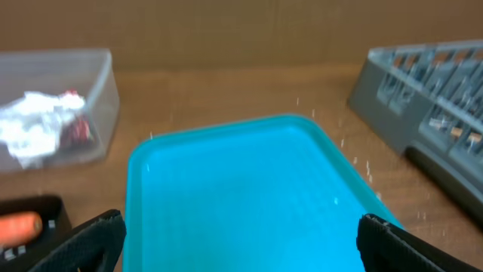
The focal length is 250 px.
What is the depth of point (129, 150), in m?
0.380
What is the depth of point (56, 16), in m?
0.493
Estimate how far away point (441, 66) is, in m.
0.503
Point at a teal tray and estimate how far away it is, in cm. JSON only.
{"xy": [250, 197], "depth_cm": 31.9}
